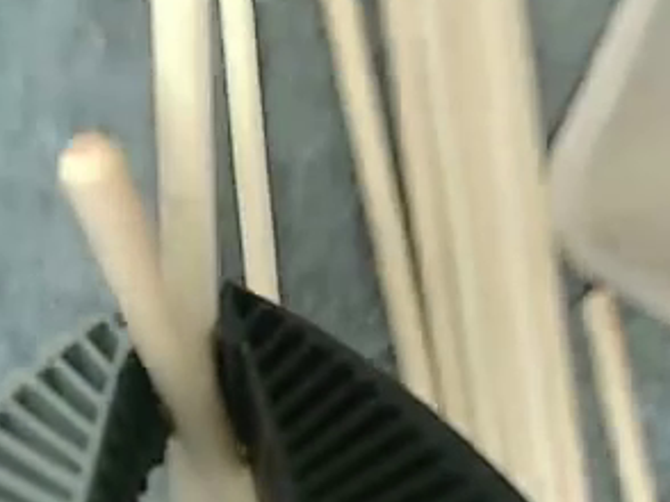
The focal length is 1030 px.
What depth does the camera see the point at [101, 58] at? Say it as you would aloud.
six inches
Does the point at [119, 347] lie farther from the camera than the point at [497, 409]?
nope
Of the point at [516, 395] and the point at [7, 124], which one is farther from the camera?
the point at [516, 395]
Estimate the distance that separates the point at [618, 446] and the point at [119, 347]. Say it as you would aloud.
five inches
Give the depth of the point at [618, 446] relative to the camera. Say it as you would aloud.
eight inches
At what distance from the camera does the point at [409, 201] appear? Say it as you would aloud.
seven inches
